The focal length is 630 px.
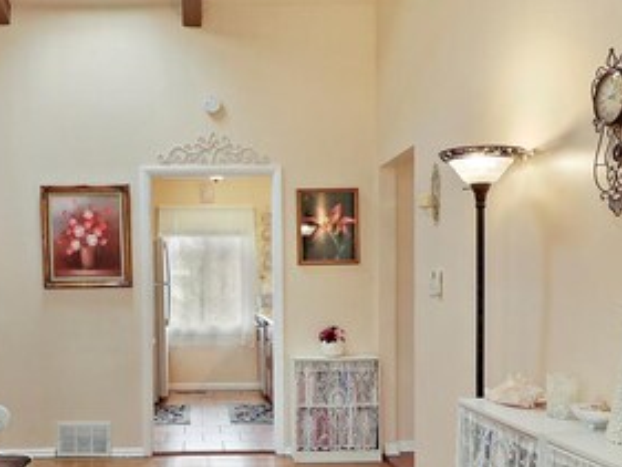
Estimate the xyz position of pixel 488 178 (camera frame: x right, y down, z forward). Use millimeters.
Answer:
(742, -225, 2914)

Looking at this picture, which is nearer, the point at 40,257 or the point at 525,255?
the point at 525,255

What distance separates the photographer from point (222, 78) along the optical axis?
16.2 feet

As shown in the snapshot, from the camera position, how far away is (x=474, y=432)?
2.61 metres

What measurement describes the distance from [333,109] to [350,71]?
32 centimetres

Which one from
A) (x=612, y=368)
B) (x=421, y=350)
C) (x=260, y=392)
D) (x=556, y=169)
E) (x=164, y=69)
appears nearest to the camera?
(x=612, y=368)

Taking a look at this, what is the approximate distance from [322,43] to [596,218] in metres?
3.19

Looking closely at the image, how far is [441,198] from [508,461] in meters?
1.81

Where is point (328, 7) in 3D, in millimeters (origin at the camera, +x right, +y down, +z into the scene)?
(93, -1726, 5141)

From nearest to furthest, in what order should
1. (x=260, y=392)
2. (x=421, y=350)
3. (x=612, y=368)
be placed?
(x=612, y=368), (x=421, y=350), (x=260, y=392)

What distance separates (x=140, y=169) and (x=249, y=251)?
3075 mm

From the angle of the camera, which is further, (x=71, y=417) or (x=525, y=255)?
(x=71, y=417)

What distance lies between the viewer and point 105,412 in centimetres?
460

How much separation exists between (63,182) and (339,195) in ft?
7.06

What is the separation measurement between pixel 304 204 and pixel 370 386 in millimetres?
1487

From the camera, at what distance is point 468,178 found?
2953 mm

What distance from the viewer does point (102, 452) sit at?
454 cm

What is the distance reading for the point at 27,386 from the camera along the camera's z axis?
4.51 metres

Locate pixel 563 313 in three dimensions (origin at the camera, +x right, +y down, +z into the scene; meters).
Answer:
(0.96, 0.32, 2.61)

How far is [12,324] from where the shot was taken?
4.54m

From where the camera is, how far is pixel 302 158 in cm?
502

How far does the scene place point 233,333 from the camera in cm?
765

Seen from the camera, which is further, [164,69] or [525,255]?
[164,69]
